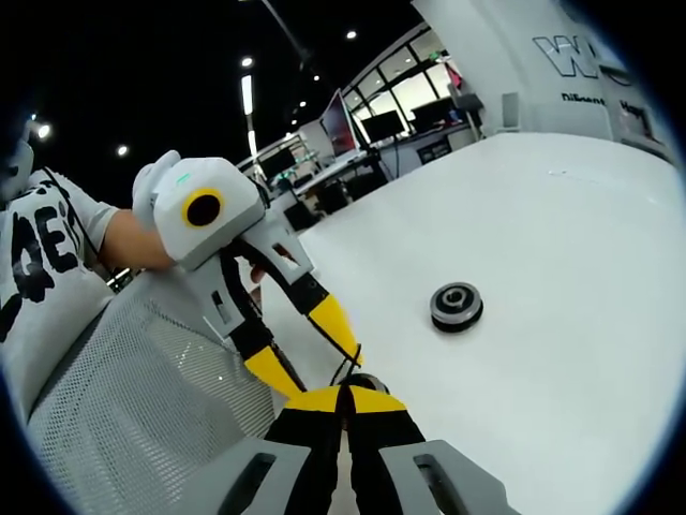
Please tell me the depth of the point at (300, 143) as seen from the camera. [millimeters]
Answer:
Approx. 4410 mm.
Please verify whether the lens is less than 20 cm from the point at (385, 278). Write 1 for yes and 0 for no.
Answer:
0
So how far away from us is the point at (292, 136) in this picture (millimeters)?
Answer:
Approx. 4432 mm.
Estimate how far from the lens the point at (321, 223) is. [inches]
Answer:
Approx. 23.7 in.
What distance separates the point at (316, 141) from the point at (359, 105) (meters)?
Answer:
Approx. 1.277 m.
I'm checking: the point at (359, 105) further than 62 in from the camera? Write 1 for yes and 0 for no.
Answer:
1
